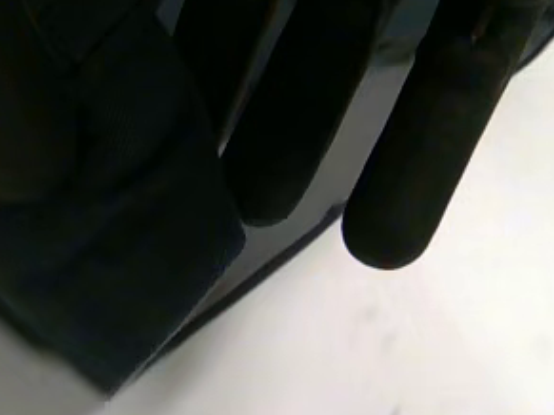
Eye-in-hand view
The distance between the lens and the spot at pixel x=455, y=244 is 30.7 cm.
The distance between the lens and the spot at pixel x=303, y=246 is 25.1 cm.
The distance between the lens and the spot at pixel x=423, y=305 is 27.9 cm.
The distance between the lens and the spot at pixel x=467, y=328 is 28.9 cm.
